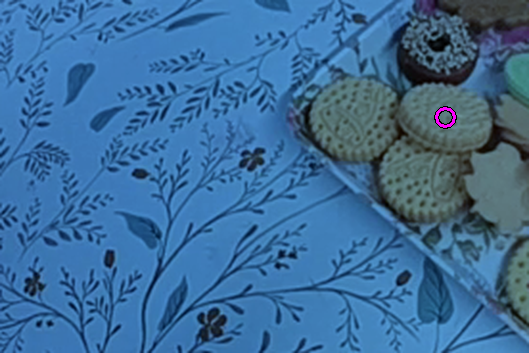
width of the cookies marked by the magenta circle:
1.8 inches
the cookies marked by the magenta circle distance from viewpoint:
12.4 inches
